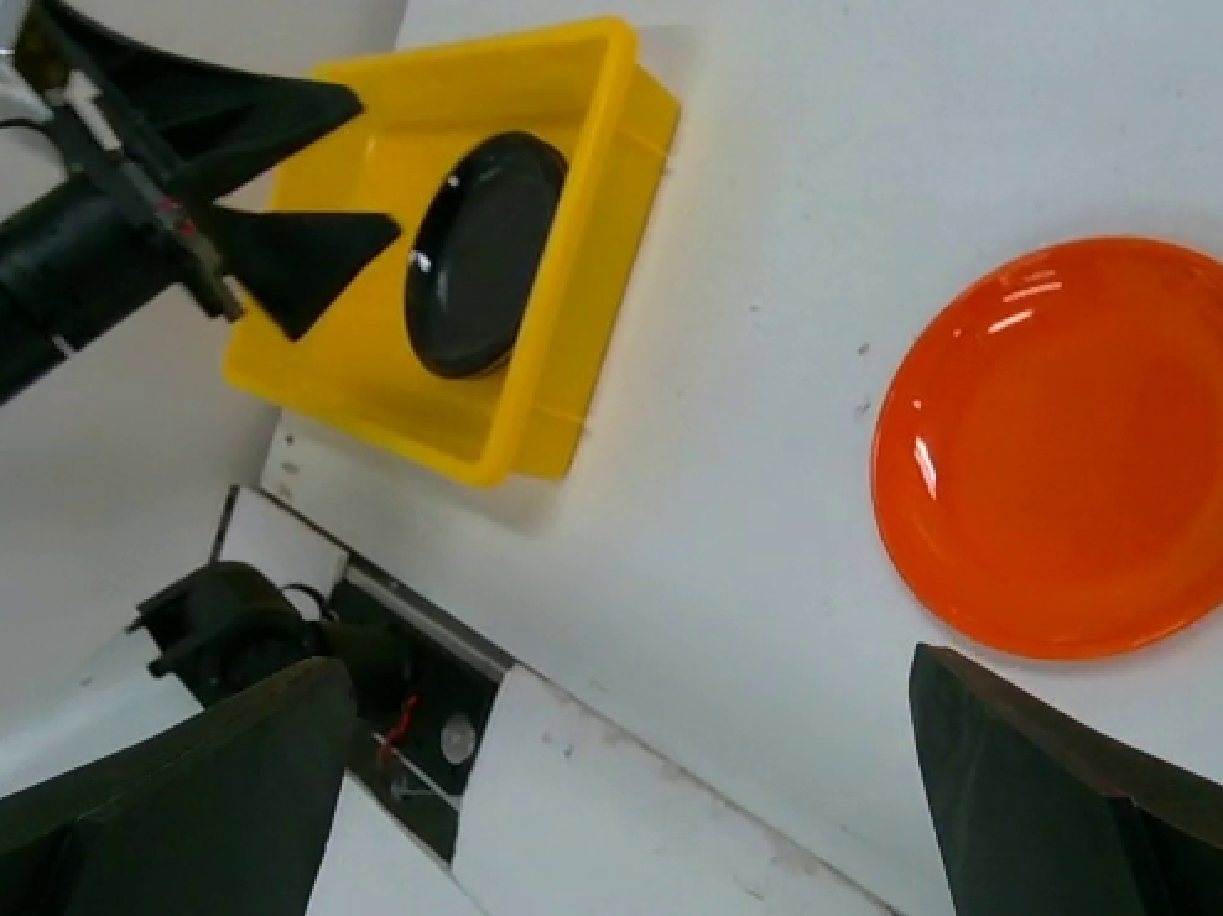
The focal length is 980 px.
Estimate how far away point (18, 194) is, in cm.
66.5
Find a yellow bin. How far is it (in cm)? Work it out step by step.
Position in the image: (568, 82)
Edges: (384, 446), (513, 35)
Apparent size = √((513 - 384)² + (446 - 35)²) = 431 px
Actual size ≈ 23.7 cm
Depth = focal length × actual size / apparent size = 980 × 23.7 / 431 = 53.9 cm
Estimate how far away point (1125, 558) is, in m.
0.331
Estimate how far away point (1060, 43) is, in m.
0.382
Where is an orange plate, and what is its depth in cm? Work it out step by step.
Position in the image: (1090, 446)
Edges: (1089, 241), (1089, 654)
Apparent size = 654 - 241 = 413 px
Actual size ≈ 14.7 cm
Depth = focal length × actual size / apparent size = 980 × 14.7 / 413 = 34.9 cm
